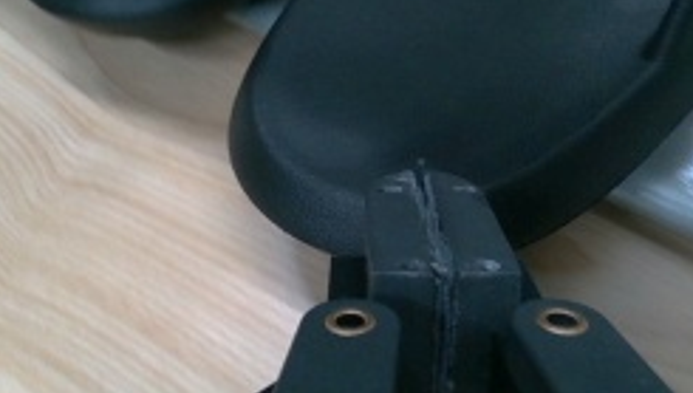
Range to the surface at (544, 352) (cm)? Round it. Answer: The depth is 7 centimeters.
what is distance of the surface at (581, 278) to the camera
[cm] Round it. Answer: The camera is 14 centimeters from the surface at (581, 278).
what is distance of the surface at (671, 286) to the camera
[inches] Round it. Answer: I'd say 5 inches.
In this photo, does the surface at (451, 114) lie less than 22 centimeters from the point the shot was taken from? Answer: Yes.
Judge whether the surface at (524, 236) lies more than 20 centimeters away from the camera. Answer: No.
